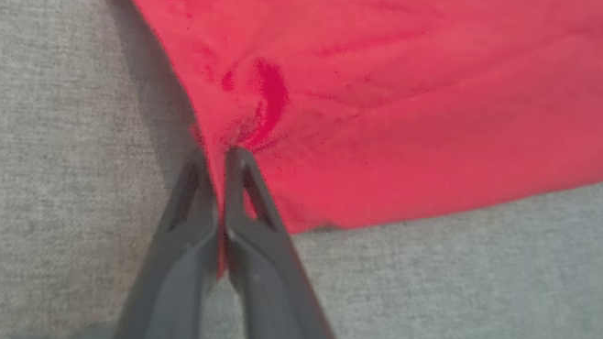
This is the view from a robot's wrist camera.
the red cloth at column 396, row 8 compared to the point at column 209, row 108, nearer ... The point at column 209, row 108.
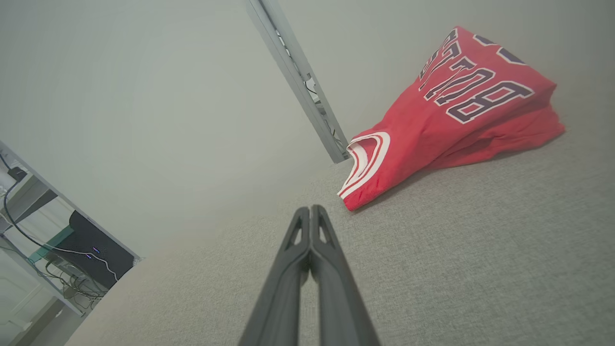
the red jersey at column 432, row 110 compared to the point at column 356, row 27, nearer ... The red jersey at column 432, row 110.
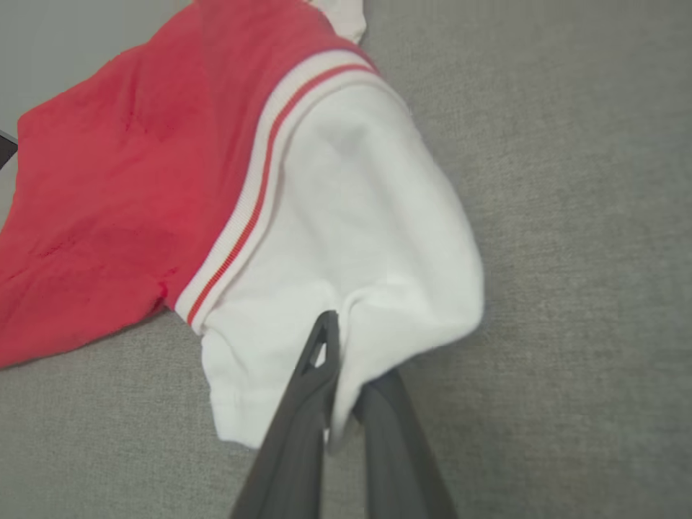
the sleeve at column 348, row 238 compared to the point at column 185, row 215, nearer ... The sleeve at column 348, row 238.
